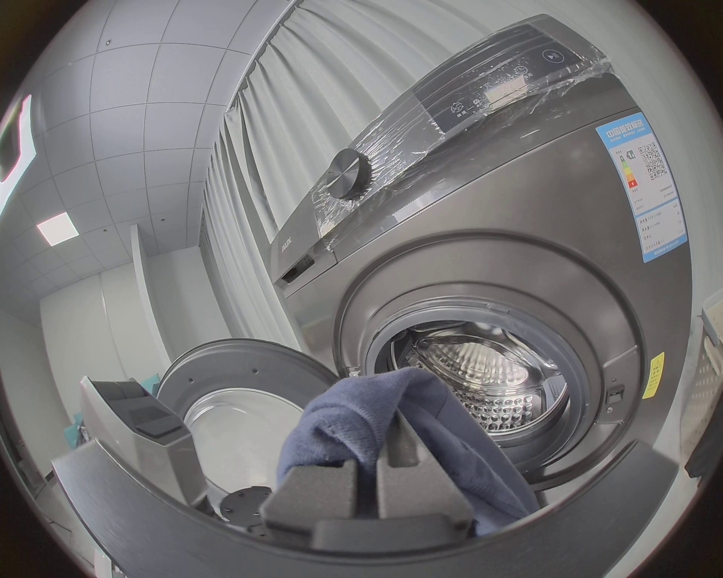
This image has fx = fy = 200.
Next: depth of pixel x=195, y=239 minus depth of pixel x=346, y=109. [inches]
Answer: approx. 108.5 inches
What is the distance between the camera and pixel x=244, y=154, in inches?
Answer: approx. 48.5 inches
What's the camera depth reading for pixel x=343, y=185, in inches?
Answer: approx. 7.9 inches
If you measured from the camera, would pixel x=226, y=426 or pixel x=354, y=111 be closer?
Answer: pixel x=226, y=426
How far away from the viewer does pixel x=283, y=263 sit, in inches?
Answer: approx. 13.9 inches
Determine the distance from pixel x=343, y=185 to pixel x=195, y=239. [inches]
Answer: approx. 197.8 inches
